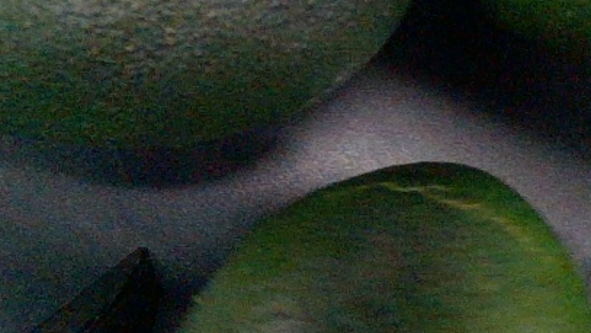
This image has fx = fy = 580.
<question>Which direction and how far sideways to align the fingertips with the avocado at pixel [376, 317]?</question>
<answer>Left: 0.1 inches</answer>
